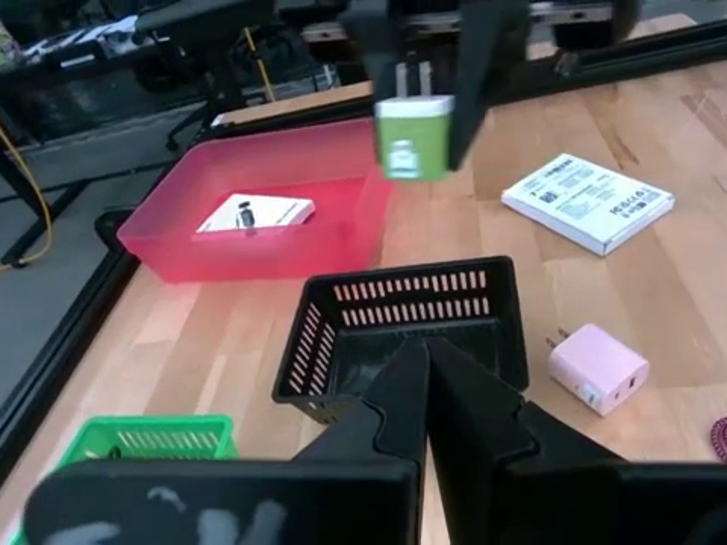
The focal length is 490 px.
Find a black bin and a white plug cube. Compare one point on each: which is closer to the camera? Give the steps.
Black bin: at (397, 288), depth ~ 37.0 cm
White plug cube: at (414, 132), depth ~ 23.7 cm
Depths: 23.7 < 37.0
Answer: white plug cube
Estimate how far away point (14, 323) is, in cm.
205.0
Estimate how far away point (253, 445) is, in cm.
34.5
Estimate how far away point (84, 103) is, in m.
3.476
